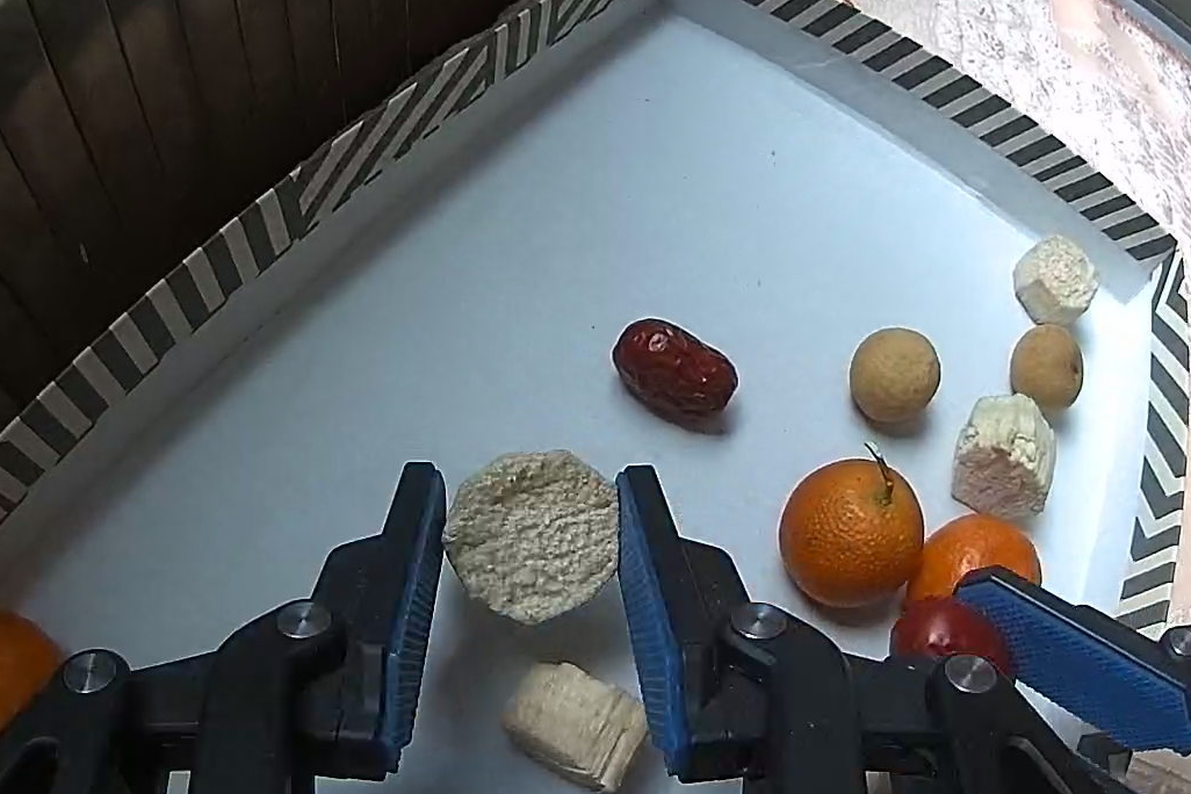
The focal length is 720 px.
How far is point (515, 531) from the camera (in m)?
0.12
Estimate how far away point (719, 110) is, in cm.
22.5
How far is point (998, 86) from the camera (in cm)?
27.4
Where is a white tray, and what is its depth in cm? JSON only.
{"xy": [692, 138], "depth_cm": 21.6}
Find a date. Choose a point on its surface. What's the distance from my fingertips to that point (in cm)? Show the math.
Where the fingertips would meet: at (522, 505), depth ~ 13.1 cm
Date: at (672, 374), depth ~ 15.3 cm
Forward = object depth - fingertip depth = 15.3 - 13.1 = 2.2 cm
Right of the fingertips ~ 3.2 cm
Down from the fingertips ~ -2.3 cm
Straight-line distance = sqrt(forward**2 + right**2 + down**2) = sqrt(2.2**2 + 3.2**2 + (-2.3)**2) = 4.5 cm
